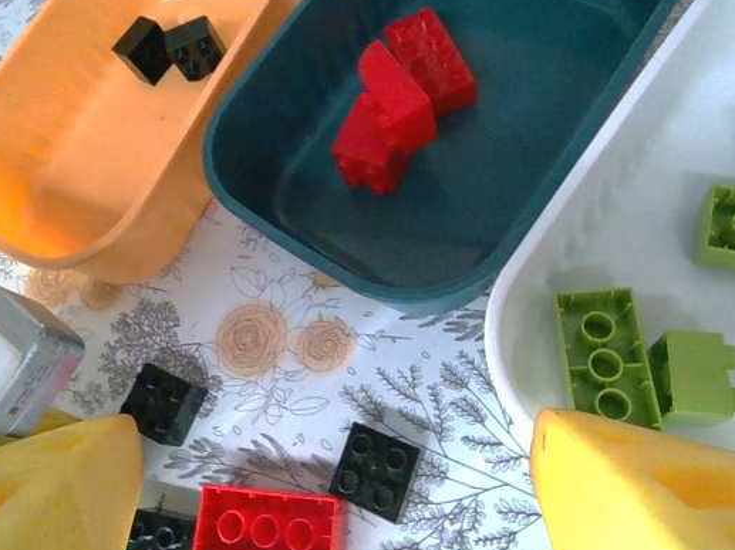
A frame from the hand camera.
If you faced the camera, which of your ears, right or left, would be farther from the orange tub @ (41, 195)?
left

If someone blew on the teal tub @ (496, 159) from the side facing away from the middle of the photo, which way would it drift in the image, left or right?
left

